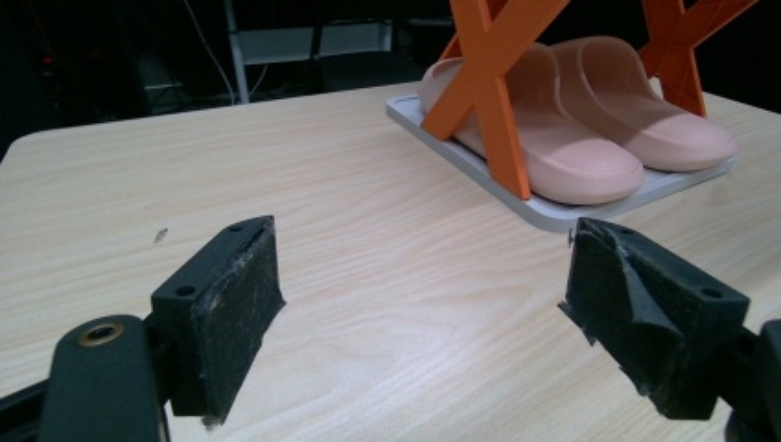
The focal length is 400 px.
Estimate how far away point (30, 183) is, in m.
0.31
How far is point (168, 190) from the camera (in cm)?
31.0
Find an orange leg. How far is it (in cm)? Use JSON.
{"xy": [682, 28], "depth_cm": 37.4}
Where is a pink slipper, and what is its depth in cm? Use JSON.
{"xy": [678, 142], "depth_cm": 31.9}
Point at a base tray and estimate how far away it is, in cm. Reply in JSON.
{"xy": [549, 216], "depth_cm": 27.8}
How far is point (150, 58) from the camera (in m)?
1.97
